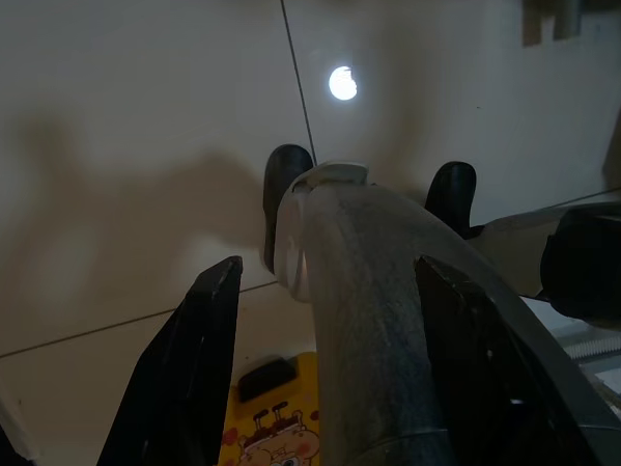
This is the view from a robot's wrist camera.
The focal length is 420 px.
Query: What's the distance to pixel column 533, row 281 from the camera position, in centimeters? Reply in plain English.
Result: In this image, the depth of pixel column 533, row 281 is roughly 36.7 centimeters.
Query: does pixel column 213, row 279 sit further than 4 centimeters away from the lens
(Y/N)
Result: Y
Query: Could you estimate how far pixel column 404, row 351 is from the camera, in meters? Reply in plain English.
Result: The depth of pixel column 404, row 351 is 0.114 meters.
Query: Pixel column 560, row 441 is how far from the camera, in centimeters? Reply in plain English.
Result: Pixel column 560, row 441 lies at roughly 6.3 centimeters from the camera.
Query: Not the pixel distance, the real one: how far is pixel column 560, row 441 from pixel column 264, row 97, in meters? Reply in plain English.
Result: The segment joining pixel column 560, row 441 and pixel column 264, row 97 has a length of 0.546 meters.
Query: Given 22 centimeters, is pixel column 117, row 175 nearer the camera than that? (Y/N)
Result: N
